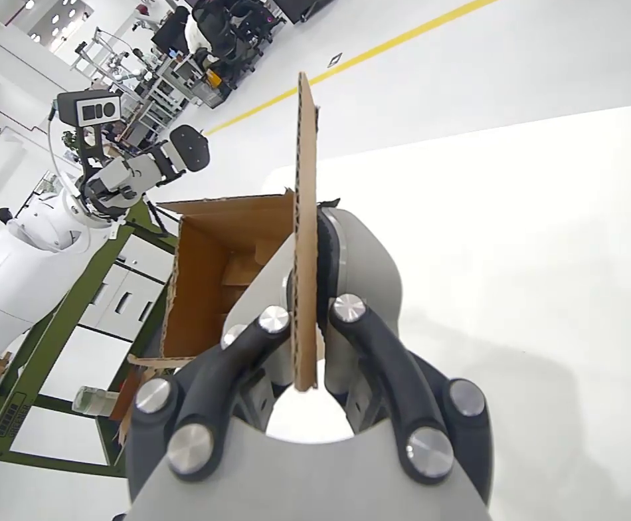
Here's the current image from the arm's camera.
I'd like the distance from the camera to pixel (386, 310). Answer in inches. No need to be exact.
4 in from the camera.

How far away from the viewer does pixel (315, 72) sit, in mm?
I'd estimate 2326 mm.

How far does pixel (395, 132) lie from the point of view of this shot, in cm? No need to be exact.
142 cm, roughly.

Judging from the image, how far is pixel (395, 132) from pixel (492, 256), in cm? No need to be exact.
That's roughly 129 cm.

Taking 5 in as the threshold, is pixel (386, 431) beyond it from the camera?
No.

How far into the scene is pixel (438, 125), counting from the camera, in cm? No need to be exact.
Pixel (438, 125) sits about 125 cm away.

